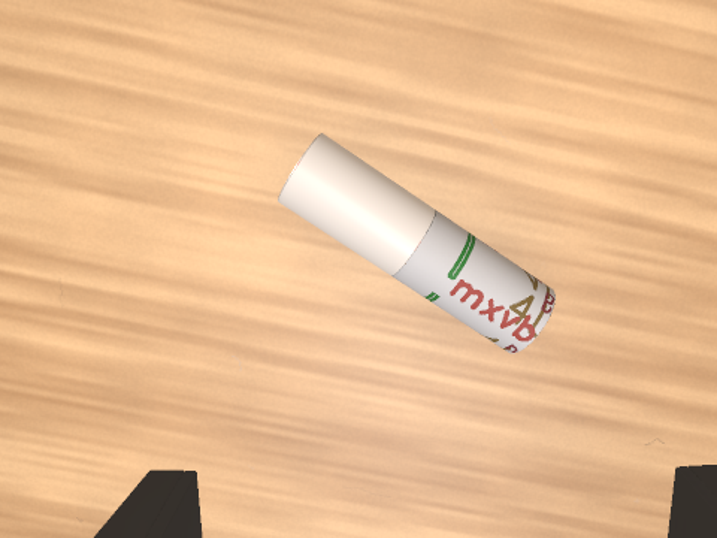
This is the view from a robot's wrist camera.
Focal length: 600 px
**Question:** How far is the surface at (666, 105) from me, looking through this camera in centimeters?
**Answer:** About 13.8 cm

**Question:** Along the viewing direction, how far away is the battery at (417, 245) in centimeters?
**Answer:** About 12.8 cm

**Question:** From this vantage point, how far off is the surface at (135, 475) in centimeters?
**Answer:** About 16.2 cm

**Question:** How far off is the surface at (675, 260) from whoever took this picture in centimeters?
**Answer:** About 14.5 cm

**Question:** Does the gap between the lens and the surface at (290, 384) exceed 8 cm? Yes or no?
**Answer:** Yes

